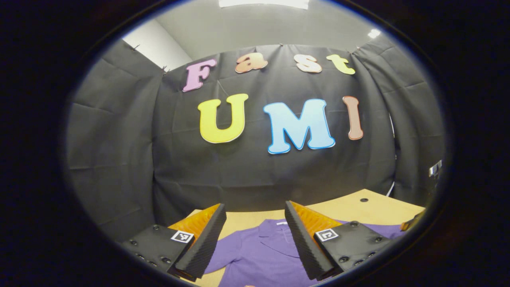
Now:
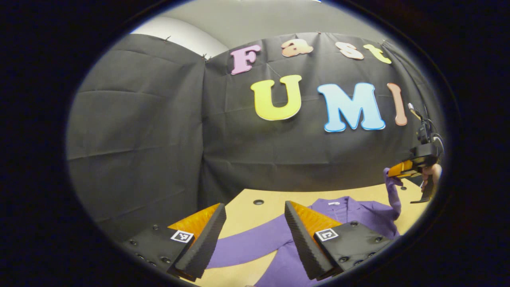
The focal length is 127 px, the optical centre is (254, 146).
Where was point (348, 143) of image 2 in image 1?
[294, 164]
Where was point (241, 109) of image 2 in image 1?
[187, 130]
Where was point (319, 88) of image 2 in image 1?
[265, 108]
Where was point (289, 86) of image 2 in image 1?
[234, 106]
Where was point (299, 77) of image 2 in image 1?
[245, 96]
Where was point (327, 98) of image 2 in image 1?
[272, 118]
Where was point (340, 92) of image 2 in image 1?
[287, 111]
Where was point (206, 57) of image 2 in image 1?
[165, 70]
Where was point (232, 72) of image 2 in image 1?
[184, 89]
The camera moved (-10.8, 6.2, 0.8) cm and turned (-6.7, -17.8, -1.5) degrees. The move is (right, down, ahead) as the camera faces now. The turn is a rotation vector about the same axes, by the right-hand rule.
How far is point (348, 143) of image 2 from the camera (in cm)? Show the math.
Same point in image 1: (294, 164)
Lens distortion: too large to triangulate
Depth by eye ≈ 55.6 cm
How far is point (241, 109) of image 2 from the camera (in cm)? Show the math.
Same point in image 1: (187, 130)
Lens distortion: too large to triangulate
Depth by eye ≈ 87.1 cm
